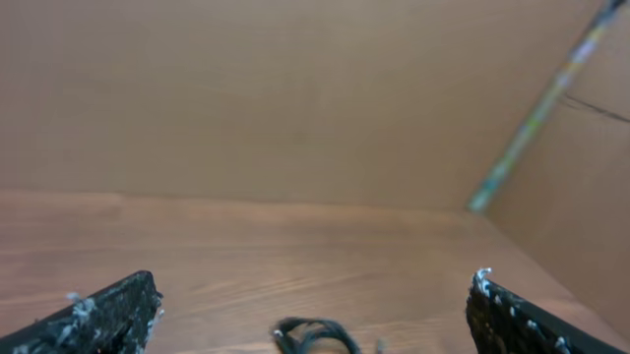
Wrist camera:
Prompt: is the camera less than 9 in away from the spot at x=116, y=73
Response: no

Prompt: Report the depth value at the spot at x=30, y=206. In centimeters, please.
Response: 58.5 cm

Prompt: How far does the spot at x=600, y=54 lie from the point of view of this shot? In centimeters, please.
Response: 85.8 cm

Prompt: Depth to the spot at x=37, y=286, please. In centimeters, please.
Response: 46.6 cm

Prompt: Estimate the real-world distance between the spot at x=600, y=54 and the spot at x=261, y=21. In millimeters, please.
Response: 913 mm

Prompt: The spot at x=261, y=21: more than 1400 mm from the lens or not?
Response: no

